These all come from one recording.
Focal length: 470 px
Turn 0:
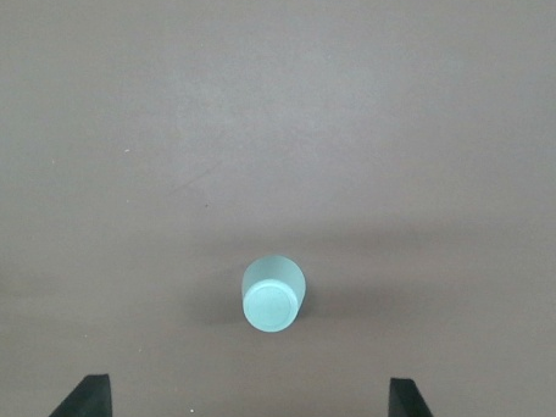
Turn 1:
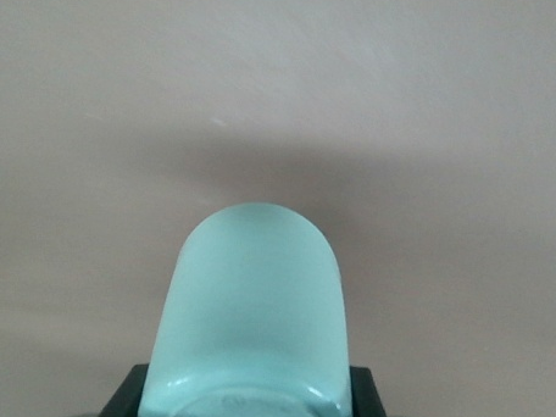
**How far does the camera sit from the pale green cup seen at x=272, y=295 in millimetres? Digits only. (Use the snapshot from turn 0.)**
478

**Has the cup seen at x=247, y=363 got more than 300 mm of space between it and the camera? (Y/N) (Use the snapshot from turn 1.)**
N

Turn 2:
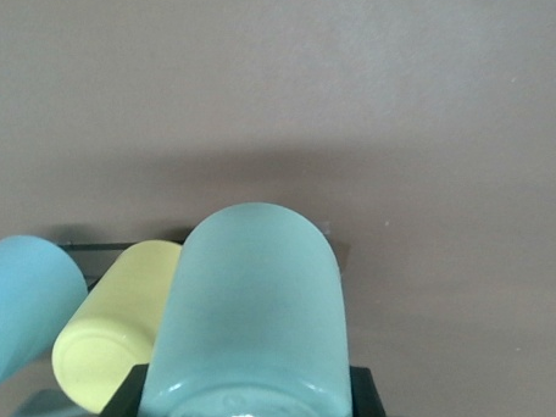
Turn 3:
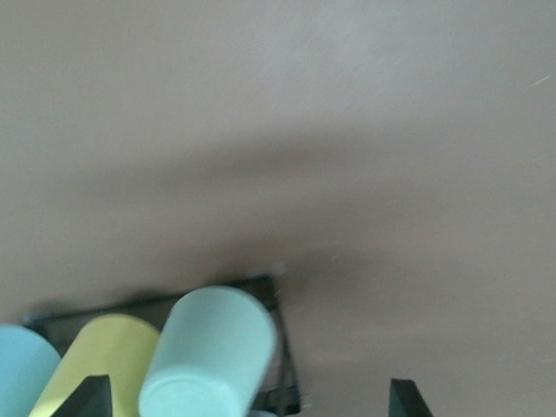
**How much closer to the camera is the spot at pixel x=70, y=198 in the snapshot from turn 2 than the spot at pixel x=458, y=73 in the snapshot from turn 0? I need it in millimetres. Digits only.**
155

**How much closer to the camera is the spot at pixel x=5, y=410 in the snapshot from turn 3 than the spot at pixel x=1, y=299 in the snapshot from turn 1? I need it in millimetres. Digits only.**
97

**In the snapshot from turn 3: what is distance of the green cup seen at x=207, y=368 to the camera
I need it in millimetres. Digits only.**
249

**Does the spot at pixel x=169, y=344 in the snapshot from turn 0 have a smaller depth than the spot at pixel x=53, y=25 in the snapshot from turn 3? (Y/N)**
N

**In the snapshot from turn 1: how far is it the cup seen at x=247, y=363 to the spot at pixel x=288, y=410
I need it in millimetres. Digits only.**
15

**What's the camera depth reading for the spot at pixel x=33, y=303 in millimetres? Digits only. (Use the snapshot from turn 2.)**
254

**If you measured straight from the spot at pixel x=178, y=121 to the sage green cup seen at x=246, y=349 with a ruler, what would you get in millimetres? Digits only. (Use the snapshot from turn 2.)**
262

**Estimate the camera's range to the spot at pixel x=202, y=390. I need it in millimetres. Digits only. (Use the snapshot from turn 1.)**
111

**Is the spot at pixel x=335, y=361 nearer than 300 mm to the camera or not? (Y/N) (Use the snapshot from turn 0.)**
N

